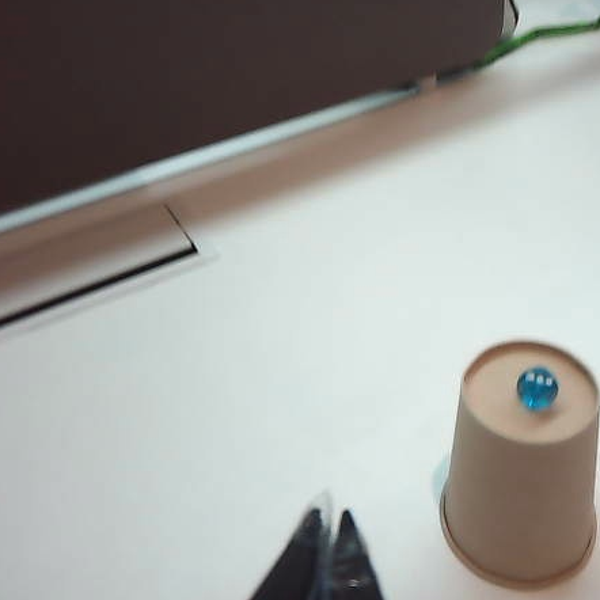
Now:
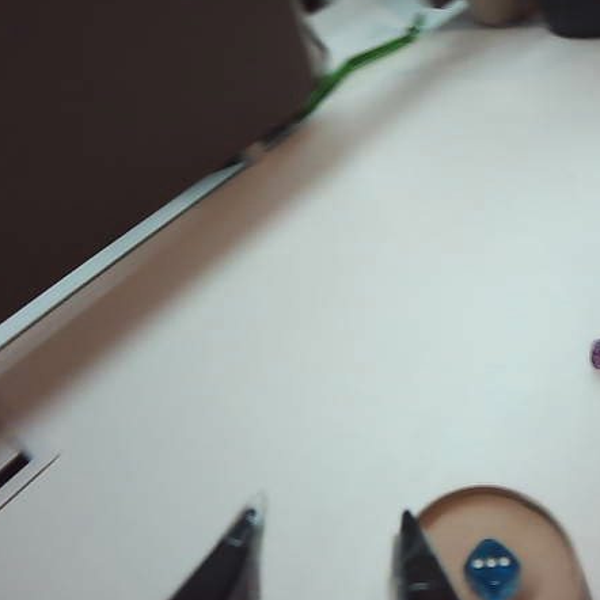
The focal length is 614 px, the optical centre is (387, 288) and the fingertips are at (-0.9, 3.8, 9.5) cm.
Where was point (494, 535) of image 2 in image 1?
[545, 373]
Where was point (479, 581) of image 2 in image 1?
[527, 389]
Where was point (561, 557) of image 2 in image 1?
[588, 399]
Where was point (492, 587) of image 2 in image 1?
[533, 395]
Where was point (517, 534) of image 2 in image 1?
[562, 378]
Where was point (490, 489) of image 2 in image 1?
[552, 348]
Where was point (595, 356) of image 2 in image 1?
out of view
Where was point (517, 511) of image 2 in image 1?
[567, 366]
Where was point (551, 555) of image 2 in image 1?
[581, 397]
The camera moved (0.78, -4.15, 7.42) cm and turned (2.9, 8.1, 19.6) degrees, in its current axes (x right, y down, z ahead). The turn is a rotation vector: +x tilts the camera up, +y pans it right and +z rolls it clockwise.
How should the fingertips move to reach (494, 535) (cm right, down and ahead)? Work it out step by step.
Same point in image 1: (545, 373)
Lens distortion: small
Corrected for the turn = (545, 373) rotated by (-2.9, -8.1, -19.6) degrees = (481, 359)
Disparity in y = 359 − 535 = -176 px
Pixels from centre = 359 − 288 = 71 px
Depth = (focal length × move down − pixels from centre × move ahead) / disparity = (614 × (-4.15) − 71 × 7.42) / (-176) = (-2548.1 − 526.82) / (-176) = -3074.92 / (-176) = 17.5 cm
Right of the camera = (x − centre x) × depth / focal length = (494 − 387) × 17.5 / 614 = 3.0 cm
Down from the camera = (y − centre y) × depth / focal length = (535 − 288) × 17.5 / 614 = 7.0 cm
Offset = (right, down, depth) − fingertips = (3.0, 7.0, 17.5) − (-0.9, 3.8, 9.5) = (3.9, 3.2, 8.0) cm
Between the fingers? no
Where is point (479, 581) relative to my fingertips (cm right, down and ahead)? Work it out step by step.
Same point in image 1: (527, 389)
Lens distortion: small
Corrected for the turn = (527, 389) rotated by (-2.9, -8.1, -19.6) degrees = (471, 380)
Disparity in y = 380 − 581 = -201 px
Pixels from centre = 380 − 288 = 92 px
Depth = (focal length × move down − pixels from centre × move ahead) / disparity = (614 × (-4.15) − 92 × 7.42) / (-201) = (-2548.1 − 682.64) / (-201) = -3230.74 / (-201) = 16.1 cm
Right of the camera = (x − centre x) × depth / focal length = (479 − 387) × 16.1 / 614 = 2.4 cm
Down from the camera = (y − centre y) × depth / focal length = (581 − 288) × 16.1 / 614 = 7.7 cm
Offset = (right, down, depth) − fingertips = (2.4, 7.7, 16.1) − (-0.9, 3.8, 9.5) = (3.3, 3.9, 6.6) cm
Between the fingers? no
